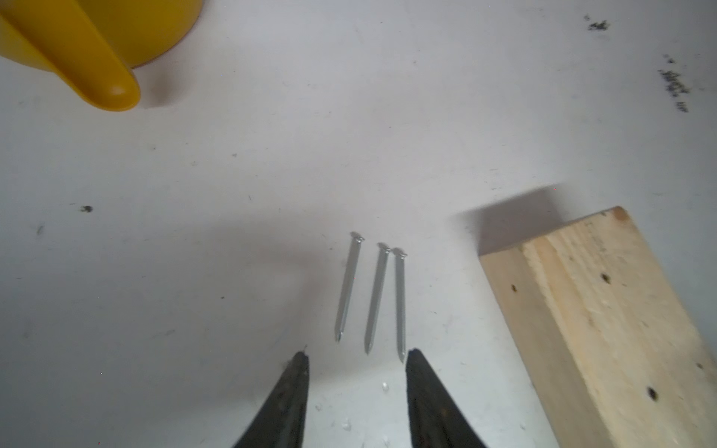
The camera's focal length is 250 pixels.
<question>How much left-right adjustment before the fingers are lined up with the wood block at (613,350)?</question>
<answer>Probably 128 millimeters to the right.</answer>
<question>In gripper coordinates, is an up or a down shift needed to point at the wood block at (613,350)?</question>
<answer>Go down.</answer>
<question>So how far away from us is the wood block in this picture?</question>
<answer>The camera is 125 millimeters from the wood block.</answer>
